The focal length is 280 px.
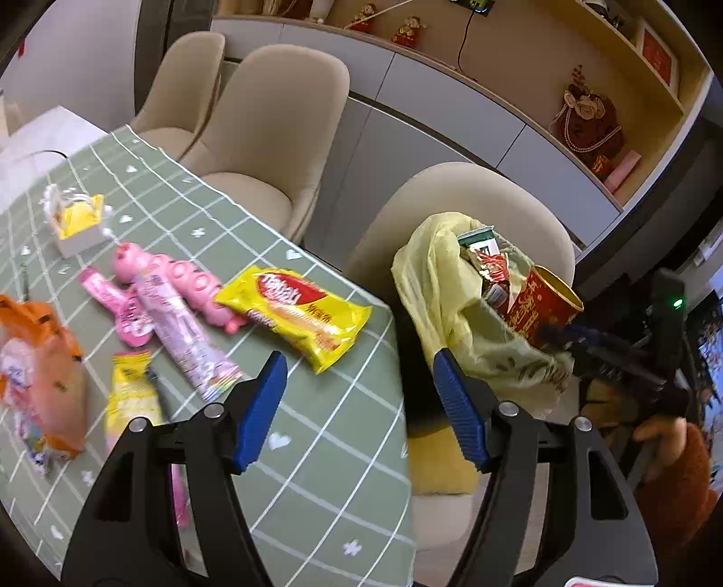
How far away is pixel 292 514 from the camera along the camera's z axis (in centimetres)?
14.7

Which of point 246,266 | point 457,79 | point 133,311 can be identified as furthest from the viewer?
point 457,79

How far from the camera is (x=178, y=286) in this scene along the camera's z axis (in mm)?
193

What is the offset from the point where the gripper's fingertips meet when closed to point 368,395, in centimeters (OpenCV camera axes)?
(0.9, 5.5, 9.1)

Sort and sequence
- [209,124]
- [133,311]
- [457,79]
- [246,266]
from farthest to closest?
[209,124], [457,79], [246,266], [133,311]

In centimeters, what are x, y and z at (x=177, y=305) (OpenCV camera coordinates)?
(-14.0, 1.3, 18.3)

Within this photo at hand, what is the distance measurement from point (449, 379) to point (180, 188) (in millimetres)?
354

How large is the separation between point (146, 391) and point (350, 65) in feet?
2.995

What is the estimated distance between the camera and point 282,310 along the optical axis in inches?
8.91

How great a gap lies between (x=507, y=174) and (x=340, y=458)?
2.696 feet

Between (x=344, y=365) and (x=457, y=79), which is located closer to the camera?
(x=344, y=365)

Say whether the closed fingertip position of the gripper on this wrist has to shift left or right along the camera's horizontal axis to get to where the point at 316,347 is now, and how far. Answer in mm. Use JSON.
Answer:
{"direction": "left", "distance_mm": 32}

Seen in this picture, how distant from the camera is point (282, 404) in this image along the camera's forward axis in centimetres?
19.4

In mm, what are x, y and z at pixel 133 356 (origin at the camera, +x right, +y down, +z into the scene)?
(-174, 53, 158)

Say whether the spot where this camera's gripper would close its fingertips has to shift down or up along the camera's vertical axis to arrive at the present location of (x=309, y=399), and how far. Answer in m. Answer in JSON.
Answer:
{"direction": "down", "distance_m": 0.053}

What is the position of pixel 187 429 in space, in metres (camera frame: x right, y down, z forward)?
(-0.049, 0.041, 0.061)

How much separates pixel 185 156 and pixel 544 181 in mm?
1124

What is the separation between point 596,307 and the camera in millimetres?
1317

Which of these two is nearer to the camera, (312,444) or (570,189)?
(312,444)

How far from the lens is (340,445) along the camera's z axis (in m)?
0.190

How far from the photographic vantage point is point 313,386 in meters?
0.211

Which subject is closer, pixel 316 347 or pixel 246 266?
pixel 316 347

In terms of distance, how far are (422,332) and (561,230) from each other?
0.332 m

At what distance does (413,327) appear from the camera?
27.5 cm

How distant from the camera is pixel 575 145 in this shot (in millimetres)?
679

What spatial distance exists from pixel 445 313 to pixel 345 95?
65.6 centimetres

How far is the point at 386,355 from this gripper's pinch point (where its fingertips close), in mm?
122
